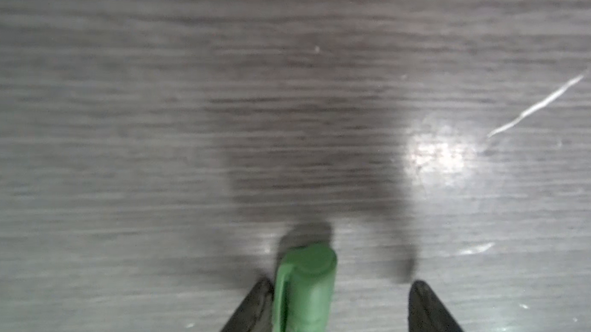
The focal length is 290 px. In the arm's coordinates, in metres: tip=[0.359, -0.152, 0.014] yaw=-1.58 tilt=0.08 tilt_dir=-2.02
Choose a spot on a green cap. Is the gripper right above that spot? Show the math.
Green cap: at (305, 313)
Where the gripper would land: (334, 289)
Offset right in the image: about -0.009 m
Offset up in the image: about 0.006 m, ignoring height (the point only appears below the landing spot because of the viewpoint)
Image right, in the arm's axes = (cos(yaw), sin(yaw)) = (cos(-1.58), sin(-1.58)) = (-0.009, -1.000)
Image up, in the arm's axes = (-sin(yaw), cos(yaw)) = (1.000, -0.009)
Move = offset right * image right + offset up * image up = -0.009 * (-0.009, -1.000) + 0.006 * (1.000, -0.009) = (0.006, 0.009) m
New position = tip + move = (0.359, -0.152) + (0.006, 0.009) = (0.365, -0.143) m
Distance to move = sqrt(0.006^2 + 0.009^2) = 0.011 m
Lined up (within 0.02 m)? 0.011 < 0.02, so yes
